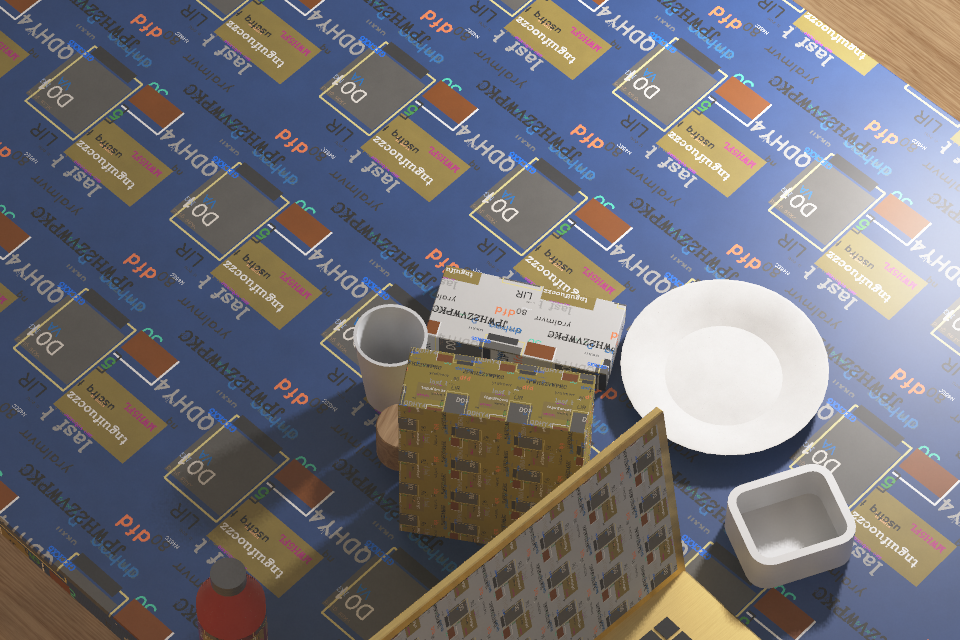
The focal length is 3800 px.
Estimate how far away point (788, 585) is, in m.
3.312
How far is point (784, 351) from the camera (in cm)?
343.6
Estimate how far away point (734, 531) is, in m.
3.311
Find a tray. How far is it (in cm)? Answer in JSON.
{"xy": [789, 526], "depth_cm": 334.1}
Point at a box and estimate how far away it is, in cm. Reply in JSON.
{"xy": [485, 441], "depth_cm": 318.6}
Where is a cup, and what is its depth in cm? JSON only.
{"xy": [387, 350], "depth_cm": 340.0}
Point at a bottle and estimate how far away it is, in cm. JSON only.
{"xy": [231, 604], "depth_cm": 314.6}
